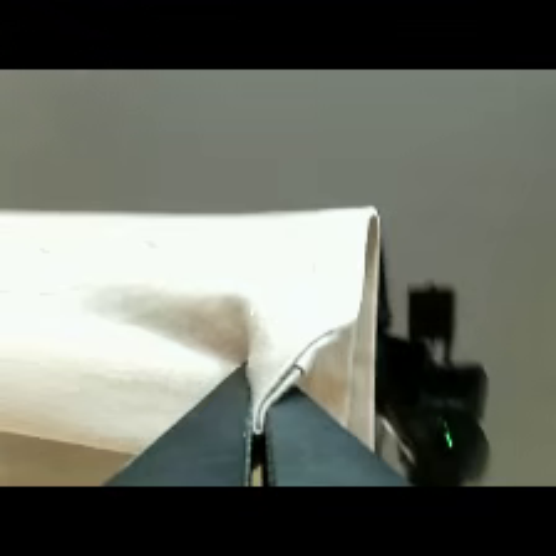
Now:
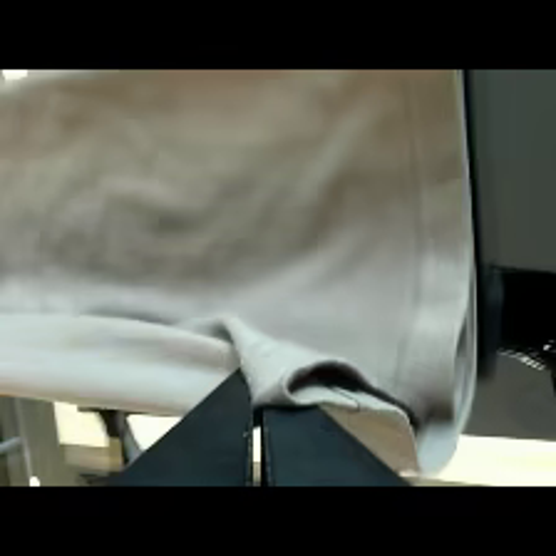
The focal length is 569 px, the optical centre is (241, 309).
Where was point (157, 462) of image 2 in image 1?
on the gripper
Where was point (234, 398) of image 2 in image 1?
on the gripper
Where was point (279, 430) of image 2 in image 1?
on the gripper
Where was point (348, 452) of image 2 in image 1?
on the gripper
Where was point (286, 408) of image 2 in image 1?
on the gripper
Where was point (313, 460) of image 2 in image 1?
on the gripper
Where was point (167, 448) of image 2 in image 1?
on the gripper
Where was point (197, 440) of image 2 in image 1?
on the gripper
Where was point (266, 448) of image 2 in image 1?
on the gripper
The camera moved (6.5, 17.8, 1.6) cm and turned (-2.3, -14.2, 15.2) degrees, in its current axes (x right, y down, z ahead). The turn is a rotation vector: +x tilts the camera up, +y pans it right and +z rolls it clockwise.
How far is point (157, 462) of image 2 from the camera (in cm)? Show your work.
Same point in image 1: it moves with the camera, so can't triangulate
Depth ≈ 10.5 cm
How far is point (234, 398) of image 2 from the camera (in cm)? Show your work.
Same point in image 1: it moves with the camera, so can't triangulate
Depth ≈ 13.6 cm
